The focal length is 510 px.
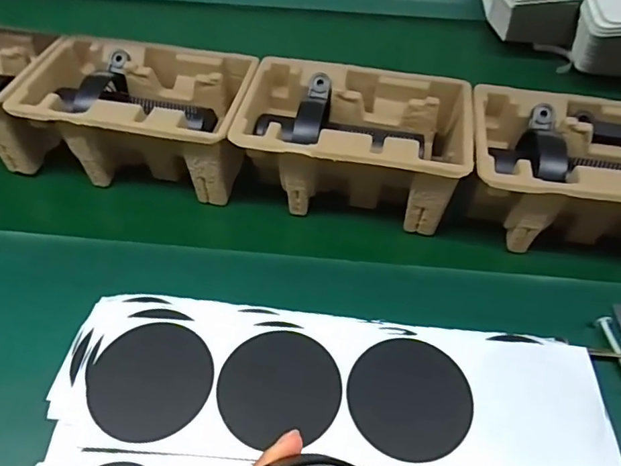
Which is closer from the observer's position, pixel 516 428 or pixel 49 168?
pixel 516 428

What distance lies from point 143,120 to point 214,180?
0.090m

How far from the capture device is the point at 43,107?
0.495 metres

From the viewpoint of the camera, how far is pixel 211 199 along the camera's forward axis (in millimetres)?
553

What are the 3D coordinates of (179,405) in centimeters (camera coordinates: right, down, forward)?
(-9.9, 13.1, 38.6)

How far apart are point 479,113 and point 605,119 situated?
0.444ft

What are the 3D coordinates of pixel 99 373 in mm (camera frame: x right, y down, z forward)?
(-167, 110, 402)

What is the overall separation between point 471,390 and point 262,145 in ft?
0.909

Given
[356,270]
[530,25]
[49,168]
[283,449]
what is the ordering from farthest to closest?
1. [530,25]
2. [49,168]
3. [356,270]
4. [283,449]

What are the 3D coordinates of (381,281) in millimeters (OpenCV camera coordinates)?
(71, 48, 503)

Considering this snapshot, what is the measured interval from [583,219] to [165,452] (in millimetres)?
437

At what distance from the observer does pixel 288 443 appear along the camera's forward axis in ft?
0.708

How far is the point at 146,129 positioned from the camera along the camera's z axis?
47.3cm

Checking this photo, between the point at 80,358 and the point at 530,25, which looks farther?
the point at 530,25

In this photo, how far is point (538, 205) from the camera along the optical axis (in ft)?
1.525

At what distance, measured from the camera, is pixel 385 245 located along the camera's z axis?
569 millimetres

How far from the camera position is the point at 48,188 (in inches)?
24.28

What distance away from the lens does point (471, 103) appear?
511mm

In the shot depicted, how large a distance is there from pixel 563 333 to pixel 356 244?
22.5 centimetres

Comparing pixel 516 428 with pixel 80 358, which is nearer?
pixel 516 428

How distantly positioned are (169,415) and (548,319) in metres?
0.341

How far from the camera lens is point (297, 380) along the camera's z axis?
1.315 feet

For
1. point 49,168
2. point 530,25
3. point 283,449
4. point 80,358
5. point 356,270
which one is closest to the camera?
point 283,449
